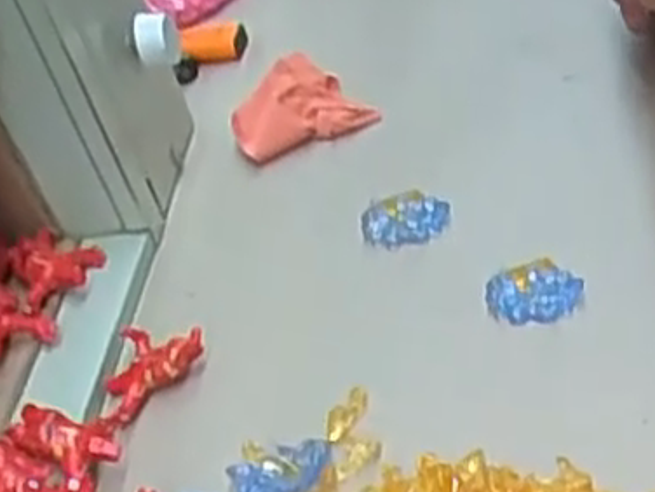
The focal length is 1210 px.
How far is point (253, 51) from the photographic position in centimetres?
71.6

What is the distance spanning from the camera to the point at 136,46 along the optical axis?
585mm

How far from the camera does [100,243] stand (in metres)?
0.572

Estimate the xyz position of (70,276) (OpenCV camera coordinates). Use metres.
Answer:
(-0.107, 0.013, 0.541)

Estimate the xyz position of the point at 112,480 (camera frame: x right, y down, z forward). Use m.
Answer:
(-0.078, 0.087, 0.467)

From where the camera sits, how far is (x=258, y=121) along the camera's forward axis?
2.046 ft

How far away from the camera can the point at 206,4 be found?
75.8 cm

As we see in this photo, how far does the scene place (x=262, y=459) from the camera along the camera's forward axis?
43.3 centimetres

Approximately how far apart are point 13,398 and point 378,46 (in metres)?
0.341

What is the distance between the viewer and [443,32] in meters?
0.719

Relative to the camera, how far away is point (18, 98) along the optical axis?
0.537 metres

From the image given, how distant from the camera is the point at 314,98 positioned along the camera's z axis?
2.083ft

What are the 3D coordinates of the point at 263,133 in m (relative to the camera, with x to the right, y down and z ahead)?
(-0.030, -0.055, 0.617)
